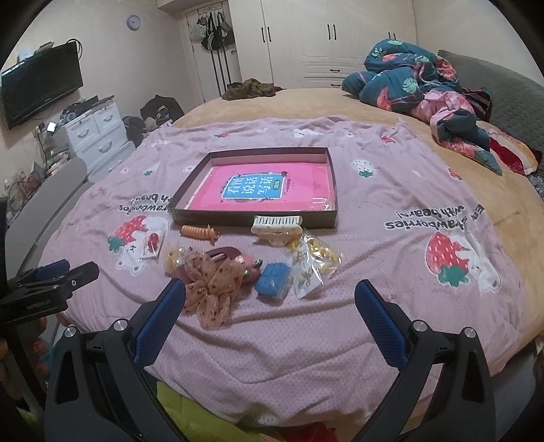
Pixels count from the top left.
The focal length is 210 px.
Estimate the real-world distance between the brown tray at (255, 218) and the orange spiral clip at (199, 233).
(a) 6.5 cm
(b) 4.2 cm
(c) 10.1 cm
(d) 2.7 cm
(c)
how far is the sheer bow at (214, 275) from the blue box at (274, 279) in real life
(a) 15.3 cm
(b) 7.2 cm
(b)
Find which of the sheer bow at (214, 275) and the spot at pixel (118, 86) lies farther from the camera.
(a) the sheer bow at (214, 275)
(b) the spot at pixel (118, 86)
(b)
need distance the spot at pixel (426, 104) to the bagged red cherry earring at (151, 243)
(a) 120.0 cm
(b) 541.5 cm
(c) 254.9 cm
(a)
